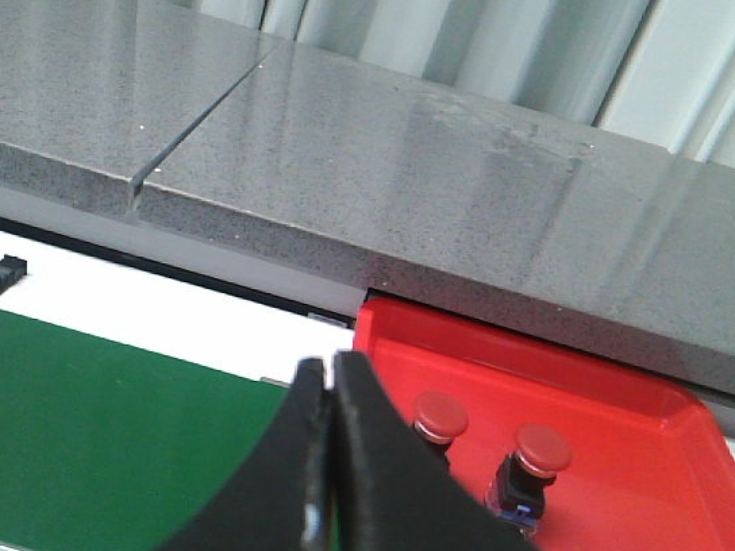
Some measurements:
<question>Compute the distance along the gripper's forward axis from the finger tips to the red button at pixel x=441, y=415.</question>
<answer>0.267 meters.</answer>
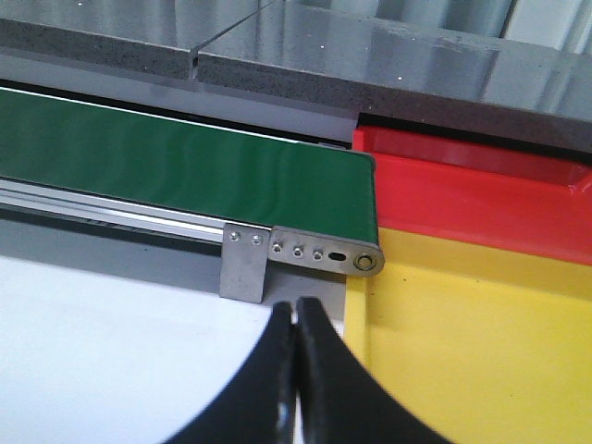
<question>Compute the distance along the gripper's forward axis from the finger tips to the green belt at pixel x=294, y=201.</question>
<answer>0.234 meters.</answer>
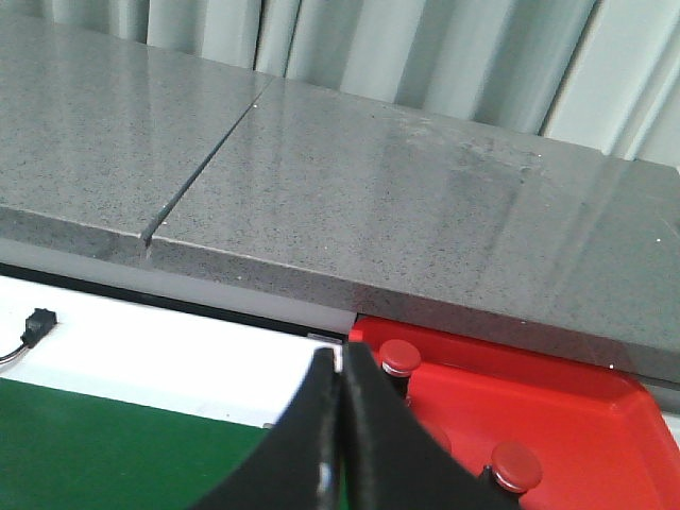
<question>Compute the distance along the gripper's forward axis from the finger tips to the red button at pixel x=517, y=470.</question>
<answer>0.211 meters.</answer>
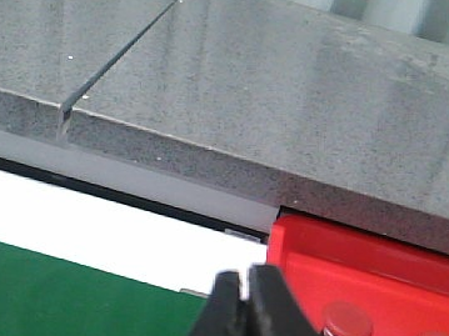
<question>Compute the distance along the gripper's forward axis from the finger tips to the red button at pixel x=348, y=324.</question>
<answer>0.278 meters.</answer>
